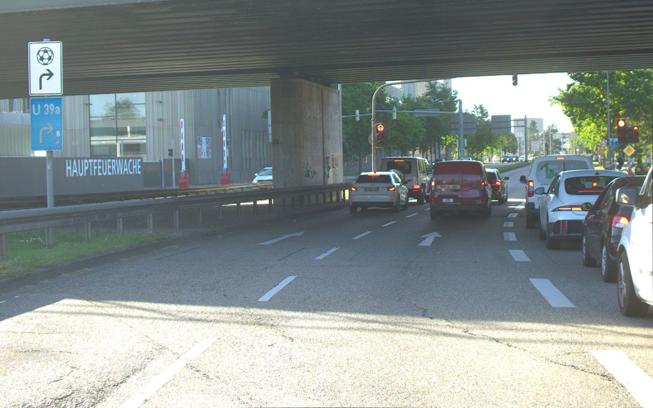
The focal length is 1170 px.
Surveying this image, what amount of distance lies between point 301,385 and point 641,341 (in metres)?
3.39

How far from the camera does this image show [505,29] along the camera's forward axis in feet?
107

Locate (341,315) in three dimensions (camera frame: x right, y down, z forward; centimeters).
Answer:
(17, 112, 1137)

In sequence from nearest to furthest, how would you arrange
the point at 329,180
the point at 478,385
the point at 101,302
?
1. the point at 478,385
2. the point at 101,302
3. the point at 329,180

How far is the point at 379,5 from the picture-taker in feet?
87.9

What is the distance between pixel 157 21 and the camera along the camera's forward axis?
28.8m

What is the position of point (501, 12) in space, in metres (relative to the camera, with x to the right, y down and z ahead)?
(4.29, -4.52, 28.31)

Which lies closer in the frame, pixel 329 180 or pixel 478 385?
pixel 478 385

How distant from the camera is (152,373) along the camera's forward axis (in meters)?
8.13

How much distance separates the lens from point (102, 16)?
27.5 m

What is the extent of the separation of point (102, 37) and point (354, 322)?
22871 millimetres

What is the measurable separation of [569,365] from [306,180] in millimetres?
34821

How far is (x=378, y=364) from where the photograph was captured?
8.53m

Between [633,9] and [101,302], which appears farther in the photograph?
[633,9]

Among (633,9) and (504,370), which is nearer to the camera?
(504,370)

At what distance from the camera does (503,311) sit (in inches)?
457

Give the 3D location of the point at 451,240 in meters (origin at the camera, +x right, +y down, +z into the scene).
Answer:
(2.43, 0.76, 22.25)

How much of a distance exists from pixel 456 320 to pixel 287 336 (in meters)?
2.01

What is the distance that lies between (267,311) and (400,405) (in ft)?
14.5

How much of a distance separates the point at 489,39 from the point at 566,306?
2370 cm

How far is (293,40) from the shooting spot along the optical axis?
34302mm

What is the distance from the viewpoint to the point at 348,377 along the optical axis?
8058 mm

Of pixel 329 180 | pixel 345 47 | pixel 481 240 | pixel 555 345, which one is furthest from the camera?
pixel 329 180
